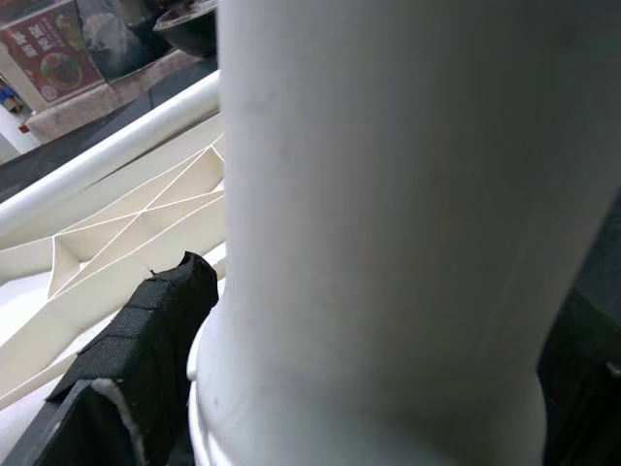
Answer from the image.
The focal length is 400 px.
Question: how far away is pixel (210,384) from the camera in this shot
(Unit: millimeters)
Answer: Looks like 67 mm.

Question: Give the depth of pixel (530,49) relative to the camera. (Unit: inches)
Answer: It's 1.7 in away.

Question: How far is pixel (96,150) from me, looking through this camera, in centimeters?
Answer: Approximately 37.6 cm.

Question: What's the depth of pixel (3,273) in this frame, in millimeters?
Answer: That's 360 mm.

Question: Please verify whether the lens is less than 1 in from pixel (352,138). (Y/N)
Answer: N.

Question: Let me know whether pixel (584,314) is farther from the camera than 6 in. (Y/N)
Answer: N.

